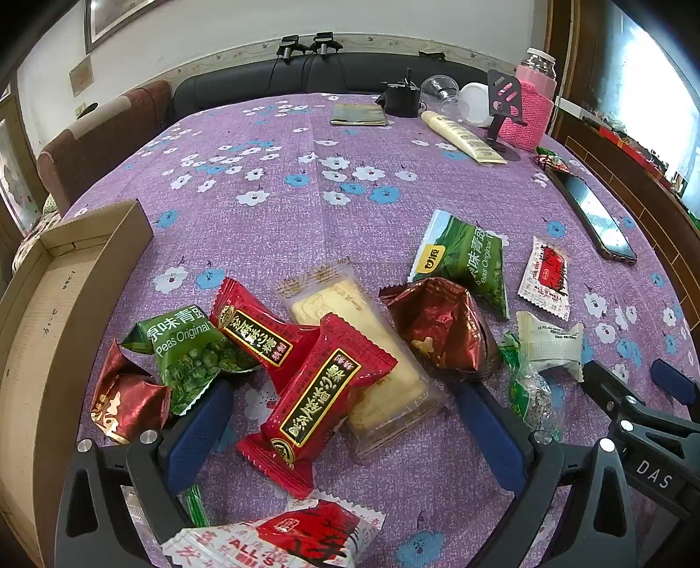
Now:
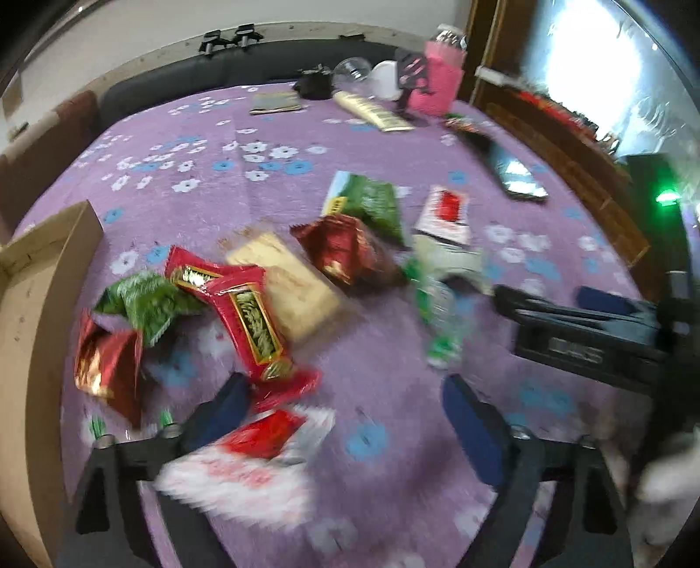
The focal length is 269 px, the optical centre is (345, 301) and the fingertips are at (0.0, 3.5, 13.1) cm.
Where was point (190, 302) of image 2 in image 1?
[239, 356]
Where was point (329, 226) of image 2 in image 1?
[430, 293]
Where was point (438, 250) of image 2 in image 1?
[543, 334]
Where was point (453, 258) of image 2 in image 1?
[557, 344]
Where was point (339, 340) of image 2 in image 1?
[415, 435]
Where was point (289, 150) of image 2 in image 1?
[375, 172]
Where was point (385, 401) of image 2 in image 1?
[451, 510]
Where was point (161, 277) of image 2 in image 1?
[205, 321]
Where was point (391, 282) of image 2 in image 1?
[490, 370]
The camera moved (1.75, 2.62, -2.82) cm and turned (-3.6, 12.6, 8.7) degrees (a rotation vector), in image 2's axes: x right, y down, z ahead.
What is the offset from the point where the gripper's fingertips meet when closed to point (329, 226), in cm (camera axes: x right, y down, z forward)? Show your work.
Match in image 1: (430, 293)
Lens distortion: small
Corrected for the turn = (430, 293) rotated by (3.6, -12.6, -8.7) degrees = (365, 269)
Shift in y = 269 - 226 = 43 px
Pixels from centre = 269 - 301 = -32 px
Depth = (focal length * move down - pixels from centre * move ahead) / shift = (269 * 2.62 - (-32) * (-2.82)) / 43 = (704.78 - 90.24) / 43 = 614.54 / 43 = 14.3 cm
Right of the camera = (x - centre x) * depth / focal length = (329 - 345) * 14.3 / 269 = -0.9 cm
Down from the camera = (y - centre y) * depth / focal length = (226 - 301) * 14.3 / 269 = -4.0 cm
Offset = (right, down, depth) - fingertips = (-0.9, -4.0, 14.3) - (0.0, 3.5, 13.1) = (-0.9, -7.5, 1.2) cm
Between the fingers? no
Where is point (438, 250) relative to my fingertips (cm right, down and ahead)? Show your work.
Match in image 1: (543, 334)
Lens distortion: too large to triangulate
Depth by eye ≈ 15.8 cm
Right of the camera ≈ 5.8 cm
Down from the camera ≈ -3.1 cm
Offset = (right, down, depth) - fingertips = (5.8, -3.1, 15.8) - (0.0, 3.5, 13.1) = (5.8, -6.6, 2.7) cm
Between the fingers? no
